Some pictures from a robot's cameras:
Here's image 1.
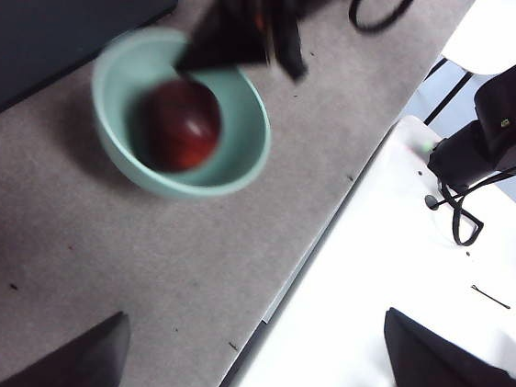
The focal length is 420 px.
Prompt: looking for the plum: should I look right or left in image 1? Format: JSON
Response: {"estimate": "left"}

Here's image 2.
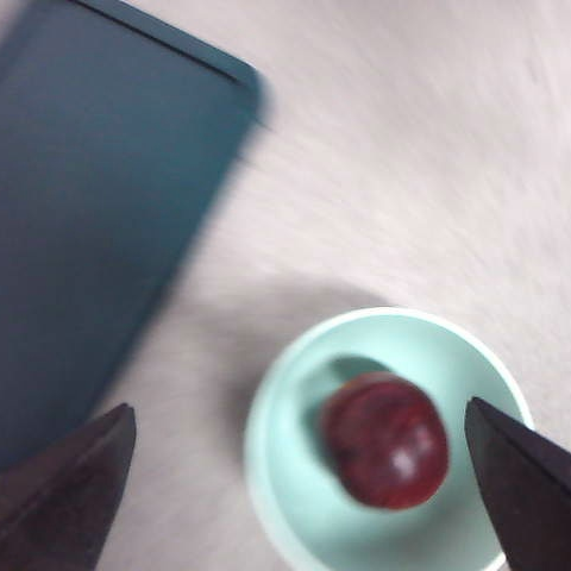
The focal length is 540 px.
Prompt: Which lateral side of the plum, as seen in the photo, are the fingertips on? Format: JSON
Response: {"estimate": "left"}

